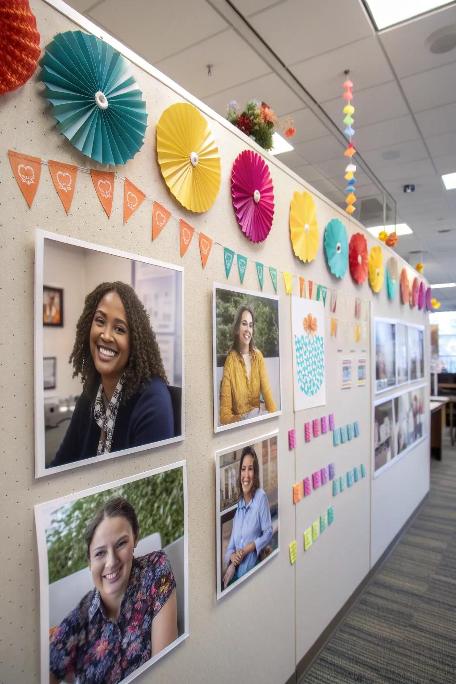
Question: Which sits closer to the camera, the spot at pixel <165, 583> or the spot at pixel <43, 363>, in this frame? Reply in plain English.
Answer: The spot at pixel <43, 363> is nearer.

Question: Work out how far the printed portrait photograph at <107, 356> is from the camera's viewpoint. No need to be exact. Reply in plain English.
Answer: 90 cm, roughly.

Question: distance camera the spot at pixel <156, 376>
No need to be exact. Reply in plain English.
Answer: Roughly 100 cm from the viewpoint.

Question: Based on this photo, what's the distance between the printed portrait photograph at <107, 356> and the spot at pixel <165, 583>? No need to be exact. Reply in plain English.
Answer: Straight line: 45 cm.

Question: how far away is the spot at pixel <161, 359> from the camera in this shot
No need to be exact. Reply in plain English.
Answer: Depth: 101 cm.

Question: What is the true 3D distance from the spot at pixel <161, 359> to the spot at pixel <43, 363>? No need to be exact. Reply in plain English.
Answer: Looks like 25 cm.

